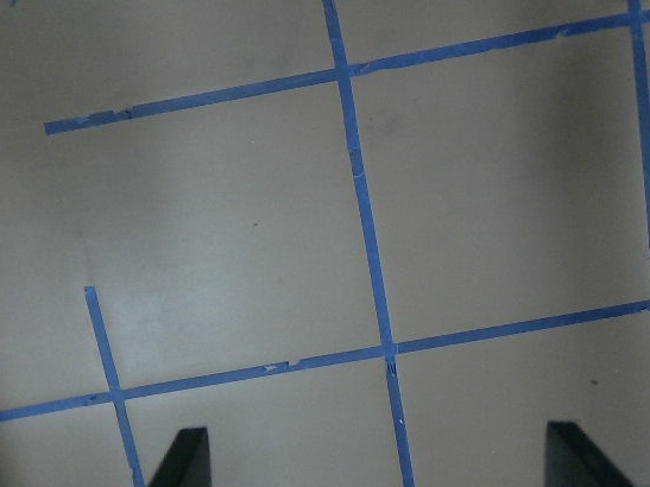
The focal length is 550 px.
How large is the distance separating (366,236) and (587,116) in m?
0.206

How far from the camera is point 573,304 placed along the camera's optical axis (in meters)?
0.476

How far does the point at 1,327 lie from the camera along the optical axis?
19.34 inches

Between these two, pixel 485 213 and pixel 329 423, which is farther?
pixel 329 423

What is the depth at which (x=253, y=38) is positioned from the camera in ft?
1.456

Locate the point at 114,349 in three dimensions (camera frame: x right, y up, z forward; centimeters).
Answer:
(-18.6, -9.4, 49.3)

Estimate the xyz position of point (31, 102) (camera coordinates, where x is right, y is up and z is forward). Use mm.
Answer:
(-242, 116, 457)

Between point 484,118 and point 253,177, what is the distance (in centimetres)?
19.6

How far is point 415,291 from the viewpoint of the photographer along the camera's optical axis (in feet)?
1.566

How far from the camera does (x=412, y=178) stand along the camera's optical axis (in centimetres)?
46.1

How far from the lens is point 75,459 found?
0.512 metres

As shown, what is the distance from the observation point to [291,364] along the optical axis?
492 millimetres

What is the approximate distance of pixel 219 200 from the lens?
46.7cm

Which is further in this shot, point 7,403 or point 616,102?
point 7,403

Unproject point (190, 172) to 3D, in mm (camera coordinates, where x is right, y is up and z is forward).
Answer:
(-112, 59, 464)

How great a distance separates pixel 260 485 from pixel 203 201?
10.48 inches

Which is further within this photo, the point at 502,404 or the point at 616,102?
the point at 502,404

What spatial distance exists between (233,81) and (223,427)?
304 mm

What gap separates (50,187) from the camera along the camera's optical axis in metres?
0.469

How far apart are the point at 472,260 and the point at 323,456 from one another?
223 mm

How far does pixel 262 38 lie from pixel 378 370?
0.298 meters
